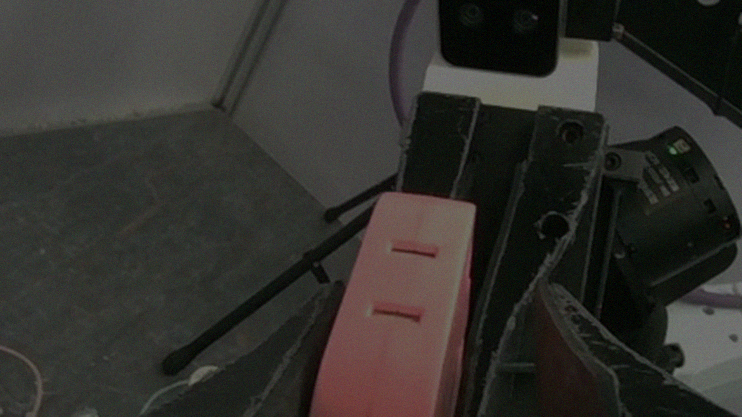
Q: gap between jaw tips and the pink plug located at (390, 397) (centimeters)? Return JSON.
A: {"estimate_cm": 4.9}
